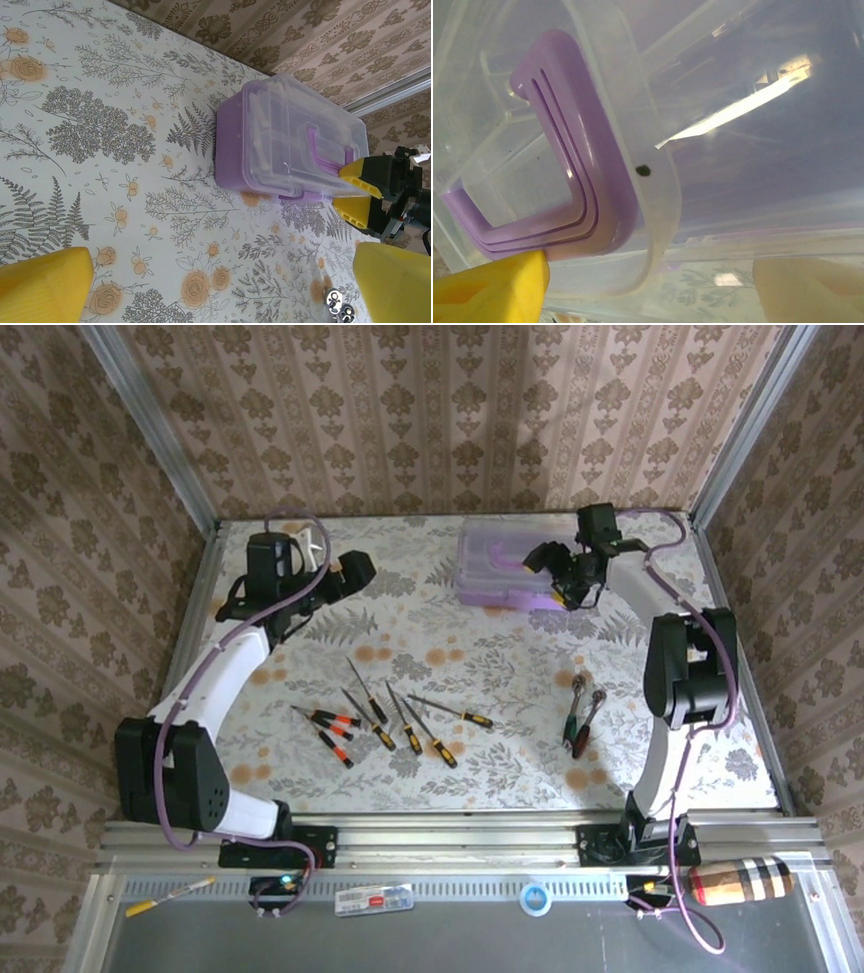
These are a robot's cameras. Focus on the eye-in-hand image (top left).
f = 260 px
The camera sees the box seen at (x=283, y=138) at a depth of 343 millimetres.
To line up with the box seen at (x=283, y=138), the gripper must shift right.
